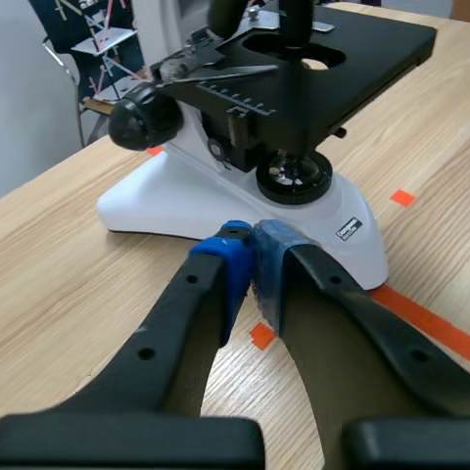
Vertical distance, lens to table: 11.8 inches
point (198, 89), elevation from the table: 7.2 inches
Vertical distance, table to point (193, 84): 7.3 inches
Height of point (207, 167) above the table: 3.0 inches
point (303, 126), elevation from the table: 7.2 inches
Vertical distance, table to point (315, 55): 7.0 inches
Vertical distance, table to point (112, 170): 0.0 inches
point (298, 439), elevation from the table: 0.0 inches
